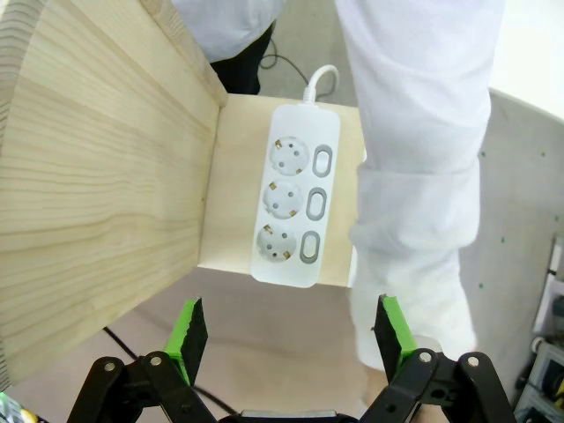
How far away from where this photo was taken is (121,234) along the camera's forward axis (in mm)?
174

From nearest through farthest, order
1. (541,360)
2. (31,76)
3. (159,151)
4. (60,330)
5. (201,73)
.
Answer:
1. (31,76)
2. (60,330)
3. (159,151)
4. (201,73)
5. (541,360)

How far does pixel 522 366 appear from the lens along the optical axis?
123.7 centimetres

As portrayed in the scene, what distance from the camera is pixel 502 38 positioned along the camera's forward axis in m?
0.38

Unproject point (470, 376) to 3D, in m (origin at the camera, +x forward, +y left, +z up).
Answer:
(0.076, -0.056, -0.048)

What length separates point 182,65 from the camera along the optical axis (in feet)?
0.71

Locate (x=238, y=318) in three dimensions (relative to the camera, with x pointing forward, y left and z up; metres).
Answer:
(0.400, 0.058, -0.131)

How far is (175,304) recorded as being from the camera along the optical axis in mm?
402

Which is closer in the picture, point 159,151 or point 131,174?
point 131,174

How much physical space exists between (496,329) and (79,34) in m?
1.73

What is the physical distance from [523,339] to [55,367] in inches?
74.34

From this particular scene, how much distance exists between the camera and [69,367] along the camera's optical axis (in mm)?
415

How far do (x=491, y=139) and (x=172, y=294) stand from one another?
1.47m

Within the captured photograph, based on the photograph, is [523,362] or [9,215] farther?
[523,362]

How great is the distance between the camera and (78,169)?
0.12 m

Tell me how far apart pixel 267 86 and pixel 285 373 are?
1.14 meters

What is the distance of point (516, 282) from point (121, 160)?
167.6 centimetres

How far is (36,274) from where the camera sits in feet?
0.33

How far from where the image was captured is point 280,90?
1248mm

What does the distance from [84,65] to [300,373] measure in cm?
41.7

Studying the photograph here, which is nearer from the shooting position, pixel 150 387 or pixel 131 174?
pixel 150 387

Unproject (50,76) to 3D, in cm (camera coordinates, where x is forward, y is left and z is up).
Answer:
(9.0, 8.9, 5.4)

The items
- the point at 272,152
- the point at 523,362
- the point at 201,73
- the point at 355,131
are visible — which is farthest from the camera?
the point at 523,362
